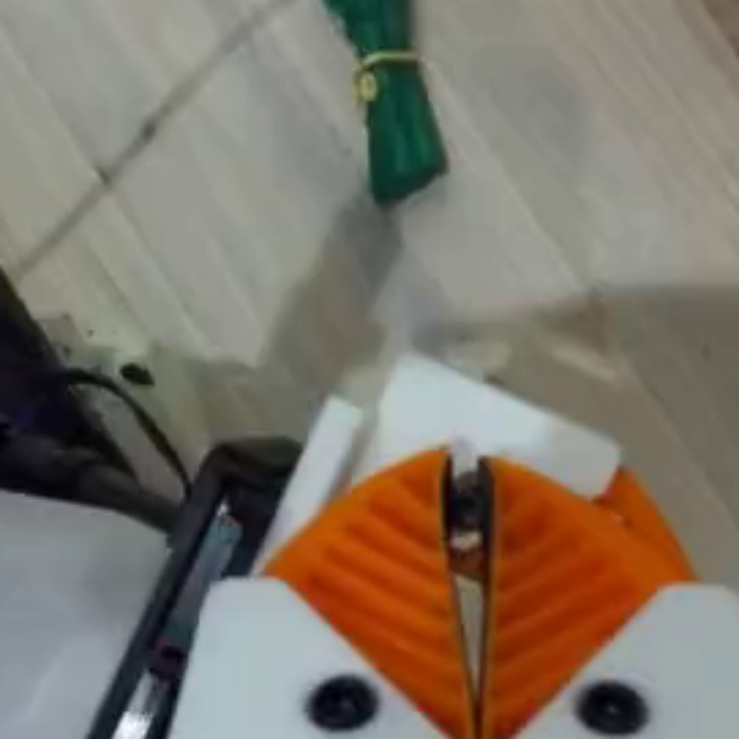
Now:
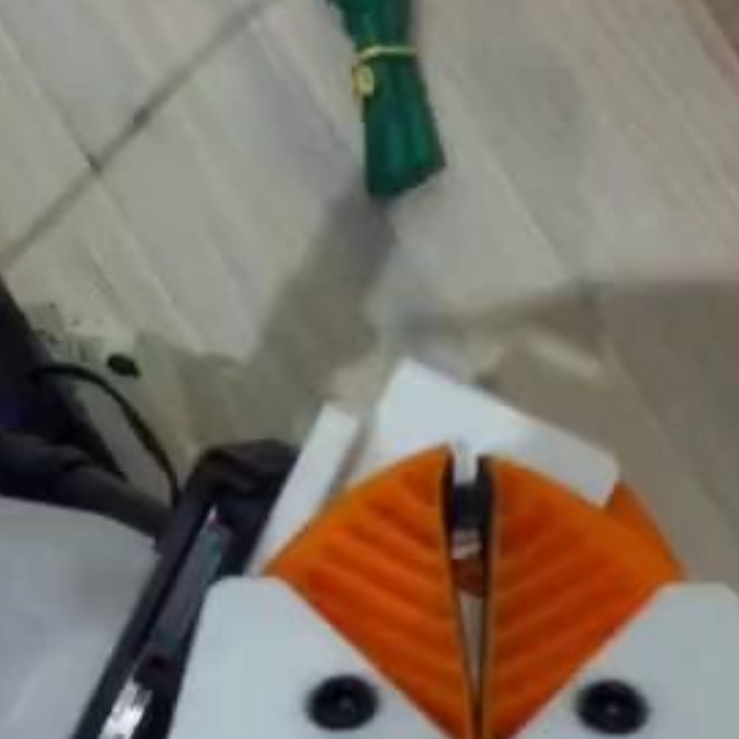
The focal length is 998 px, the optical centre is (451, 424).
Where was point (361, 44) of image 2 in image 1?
[363, 51]
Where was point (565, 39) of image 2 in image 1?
[564, 40]
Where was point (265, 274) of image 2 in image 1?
[274, 279]
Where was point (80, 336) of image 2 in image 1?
[94, 347]
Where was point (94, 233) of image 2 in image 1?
[105, 243]
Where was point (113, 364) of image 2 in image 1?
[126, 372]
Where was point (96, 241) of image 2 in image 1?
[108, 251]
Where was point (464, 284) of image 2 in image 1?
[470, 285]
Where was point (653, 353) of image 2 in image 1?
[658, 348]
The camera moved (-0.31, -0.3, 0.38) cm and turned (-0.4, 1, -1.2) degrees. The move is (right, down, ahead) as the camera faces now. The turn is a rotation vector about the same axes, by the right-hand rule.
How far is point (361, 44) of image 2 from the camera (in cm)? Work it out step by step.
In image 1: (363, 51)
Lens distortion: small
Corrected for the turn = (363, 51) rotated by (0.4, -1, 1.2) degrees = (353, 40)
Shift in x = 353 - 361 = -8 px, too small to triangulate
Depth ≈ 36.1 cm
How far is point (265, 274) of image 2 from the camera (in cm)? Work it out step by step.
In image 1: (274, 279)
Lens distortion: small
Corrected for the turn = (274, 279) rotated by (0.4, -1, 1.2) degrees = (259, 268)
Shift in x = 259 - 265 = -6 px, too small to triangulate
Depth ≈ 39.2 cm
